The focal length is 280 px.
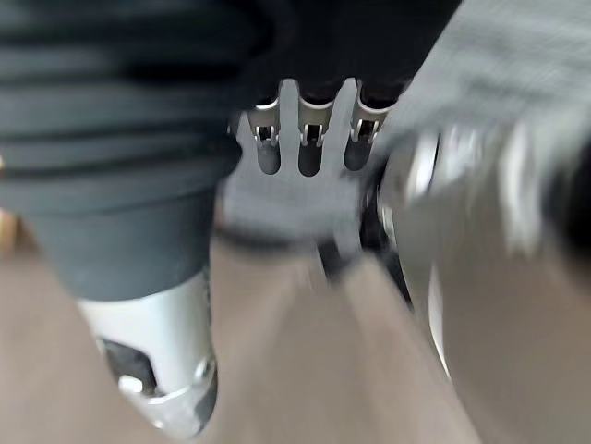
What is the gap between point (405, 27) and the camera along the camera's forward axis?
0.059 meters

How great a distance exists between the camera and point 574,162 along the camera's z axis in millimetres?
173

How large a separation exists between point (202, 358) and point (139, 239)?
4.1 centimetres

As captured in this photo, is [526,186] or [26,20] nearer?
[26,20]

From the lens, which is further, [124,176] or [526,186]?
[526,186]

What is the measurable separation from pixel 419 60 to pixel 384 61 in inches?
0.48

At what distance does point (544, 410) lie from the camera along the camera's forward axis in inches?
4.89

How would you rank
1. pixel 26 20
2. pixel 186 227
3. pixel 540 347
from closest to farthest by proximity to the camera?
pixel 26 20 → pixel 186 227 → pixel 540 347

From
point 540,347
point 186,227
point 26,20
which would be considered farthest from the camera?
point 540,347

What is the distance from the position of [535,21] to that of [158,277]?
849 millimetres

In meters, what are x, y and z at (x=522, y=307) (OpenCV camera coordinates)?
(0.132, 0.042, 0.156)

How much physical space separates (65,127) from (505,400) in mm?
199

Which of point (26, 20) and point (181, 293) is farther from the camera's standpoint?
point (181, 293)

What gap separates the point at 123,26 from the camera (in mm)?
39

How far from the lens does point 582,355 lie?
124 mm

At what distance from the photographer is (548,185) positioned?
177 millimetres

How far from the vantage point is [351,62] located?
2.56 inches

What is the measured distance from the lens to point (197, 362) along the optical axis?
0.077 meters

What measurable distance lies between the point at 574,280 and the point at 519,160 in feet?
0.295

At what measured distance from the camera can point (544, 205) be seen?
17.3 centimetres

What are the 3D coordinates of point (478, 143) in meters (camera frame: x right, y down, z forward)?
(0.147, -0.068, 0.214)

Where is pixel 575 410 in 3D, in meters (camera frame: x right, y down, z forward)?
(0.123, 0.076, 0.115)

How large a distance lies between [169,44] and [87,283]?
5.1 cm
